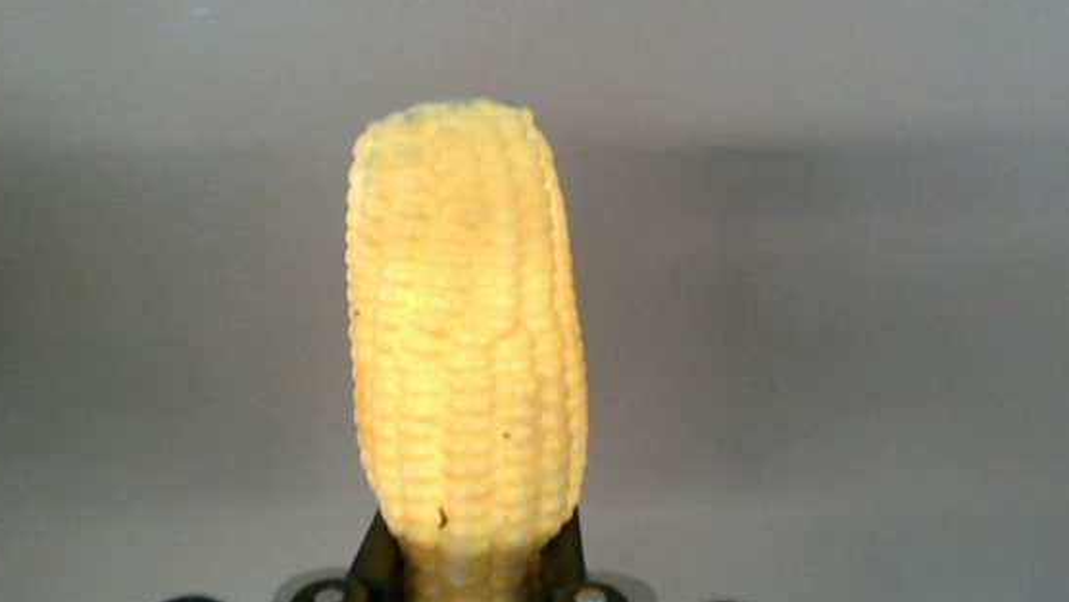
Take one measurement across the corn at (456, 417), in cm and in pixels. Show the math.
Physical size ~ 4.2 cm
Opposite edges: (357, 423), (585, 410)
Size in pixels = sqrt((585 - 357)**2 + (423 - 410)**2) = 228 px
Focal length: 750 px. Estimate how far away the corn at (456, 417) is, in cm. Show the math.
Depth = focal length * physical size / size in pixels = 750 * 4.2 / 228 = 13.8 cm
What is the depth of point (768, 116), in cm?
30.6
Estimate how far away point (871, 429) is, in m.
0.350
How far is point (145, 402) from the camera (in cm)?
34.2
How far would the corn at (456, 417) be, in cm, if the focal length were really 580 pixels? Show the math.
Depth = focal length * physical size / size in pixels = 580 * 4.2 / 228 = 10.7 cm
